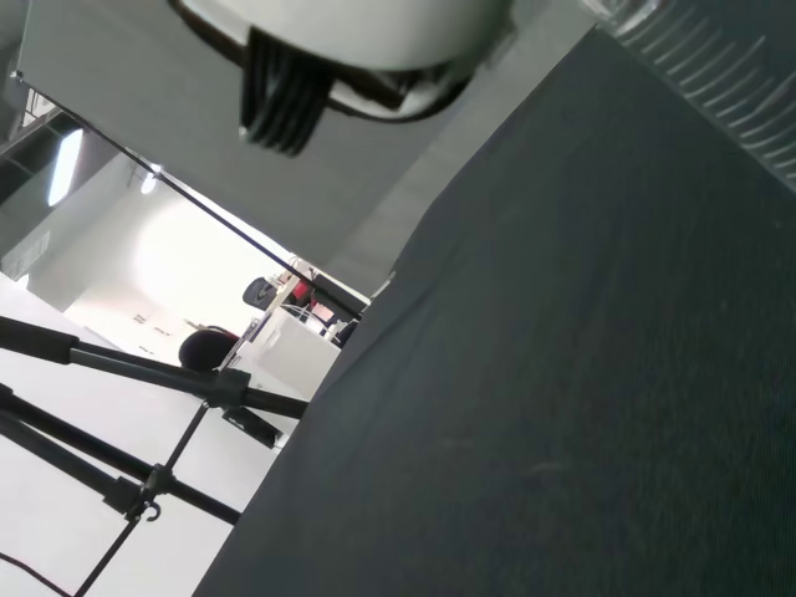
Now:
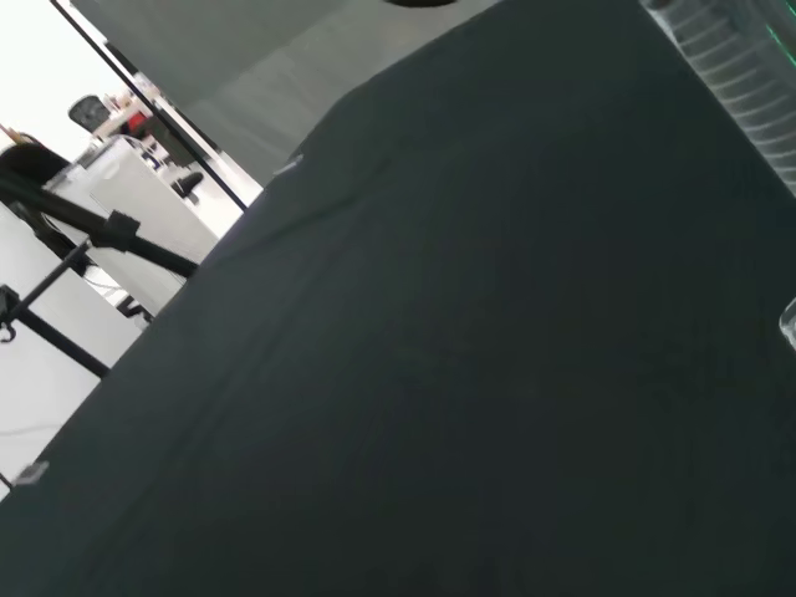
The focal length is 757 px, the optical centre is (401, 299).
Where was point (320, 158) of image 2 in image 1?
[406, 268]
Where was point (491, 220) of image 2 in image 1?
[536, 272]
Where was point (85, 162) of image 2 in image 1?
[249, 335]
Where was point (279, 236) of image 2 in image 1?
[368, 354]
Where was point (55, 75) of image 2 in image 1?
[226, 268]
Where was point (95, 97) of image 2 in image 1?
[262, 279]
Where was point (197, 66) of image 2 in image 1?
[325, 224]
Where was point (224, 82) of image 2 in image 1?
[352, 232]
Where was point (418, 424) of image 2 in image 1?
[457, 525]
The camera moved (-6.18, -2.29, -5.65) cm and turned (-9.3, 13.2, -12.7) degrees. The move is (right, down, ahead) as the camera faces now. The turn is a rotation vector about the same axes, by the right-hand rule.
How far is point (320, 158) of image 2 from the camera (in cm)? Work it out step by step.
In image 1: (406, 268)
Lens distortion: small
Without the rotation = (406, 268) rotated by (9.3, -13.2, 12.7) degrees = (249, 123)
Parallax in x = 249 − 320 = -71 px
Pixels from centre = 249 − 401 = -152 px
Depth = (focal length × move right − pixels from centre × move ahead) / parallax = (757 × (-6.18) − (-152) × (-5.65)) / (-71) = (-4678.26 − 858.8) / (-71) = -5537.06 / (-71) = 78.0 cm
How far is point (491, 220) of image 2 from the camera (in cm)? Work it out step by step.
In image 1: (536, 272)
Lens distortion: small
Without the rotation = (536, 272) rotated by (9.3, -13.2, 12.7) degrees = (378, 160)
Parallax in x = 378 − 491 = -113 px
Pixels from centre = 378 − 401 = -23 px
Depth = (focal length × move right − pixels from centre × move ahead) / parallax = (757 × (-6.18) − (-23) × (-5.65)) / (-113) = (-4678.26 − 129.95) / (-113) = -4808.21 / (-113) = 42.6 cm
